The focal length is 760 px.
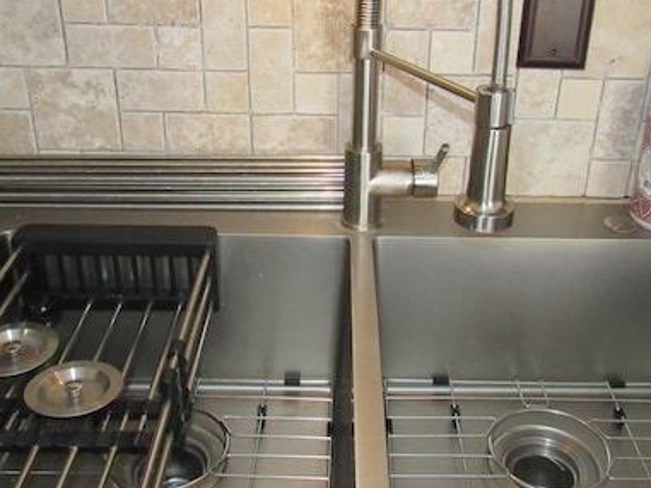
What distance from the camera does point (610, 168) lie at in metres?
1.11

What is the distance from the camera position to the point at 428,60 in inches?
40.7

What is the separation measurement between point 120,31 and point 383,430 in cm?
65

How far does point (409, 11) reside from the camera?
1.00m

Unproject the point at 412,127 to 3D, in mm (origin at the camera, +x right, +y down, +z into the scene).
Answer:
(126, -168, 1085)

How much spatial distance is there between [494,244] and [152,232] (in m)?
0.46

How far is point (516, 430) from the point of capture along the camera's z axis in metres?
1.00

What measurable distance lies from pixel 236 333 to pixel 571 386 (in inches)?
18.9

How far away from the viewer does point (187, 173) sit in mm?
1066

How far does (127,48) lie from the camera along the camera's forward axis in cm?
104

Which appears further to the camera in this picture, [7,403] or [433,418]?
[433,418]

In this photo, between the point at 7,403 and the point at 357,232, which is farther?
the point at 357,232

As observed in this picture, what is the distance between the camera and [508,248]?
103 centimetres

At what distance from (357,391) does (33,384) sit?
383mm

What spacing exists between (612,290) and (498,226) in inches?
7.3

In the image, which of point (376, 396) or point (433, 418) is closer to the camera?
point (376, 396)

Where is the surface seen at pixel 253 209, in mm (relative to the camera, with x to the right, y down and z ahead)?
(-100, -50, 1073)

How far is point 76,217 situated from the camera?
106cm

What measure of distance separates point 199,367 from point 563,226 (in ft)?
1.73

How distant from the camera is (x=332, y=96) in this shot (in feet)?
3.47

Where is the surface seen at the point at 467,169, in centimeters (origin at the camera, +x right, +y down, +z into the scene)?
(21, -11, 112)
